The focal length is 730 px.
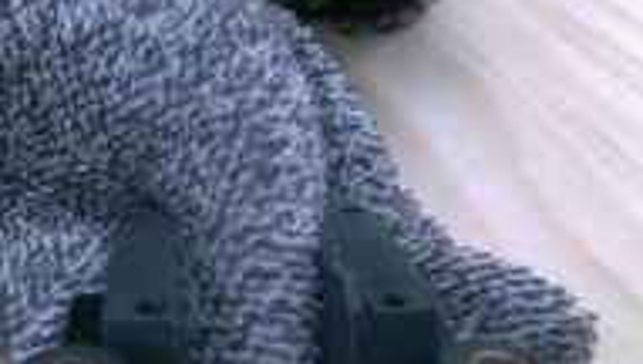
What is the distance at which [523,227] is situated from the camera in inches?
5.45

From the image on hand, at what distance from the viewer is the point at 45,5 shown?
0.082 meters

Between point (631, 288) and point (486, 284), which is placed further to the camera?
point (631, 288)

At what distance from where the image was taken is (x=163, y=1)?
86 millimetres

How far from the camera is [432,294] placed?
0.258 feet

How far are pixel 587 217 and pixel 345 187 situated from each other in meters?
0.055

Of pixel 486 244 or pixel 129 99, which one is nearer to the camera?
pixel 129 99

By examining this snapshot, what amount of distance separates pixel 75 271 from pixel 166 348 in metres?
0.025

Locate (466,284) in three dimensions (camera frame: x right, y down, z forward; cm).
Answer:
(1.8, 1.4, 10.1)

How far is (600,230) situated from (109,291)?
0.320 feet

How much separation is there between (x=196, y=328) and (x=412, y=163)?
0.068 m

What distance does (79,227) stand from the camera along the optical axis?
0.293 ft

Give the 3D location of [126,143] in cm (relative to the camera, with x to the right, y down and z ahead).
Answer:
(-2.4, -0.5, 8.7)

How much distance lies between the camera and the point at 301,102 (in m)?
0.094

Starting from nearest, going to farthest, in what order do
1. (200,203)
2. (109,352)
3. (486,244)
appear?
(109,352), (200,203), (486,244)

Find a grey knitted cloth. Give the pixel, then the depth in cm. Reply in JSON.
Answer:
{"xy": [18, 129], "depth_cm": 8.4}

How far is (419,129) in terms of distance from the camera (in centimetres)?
14.4

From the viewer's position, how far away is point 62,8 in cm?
8.3
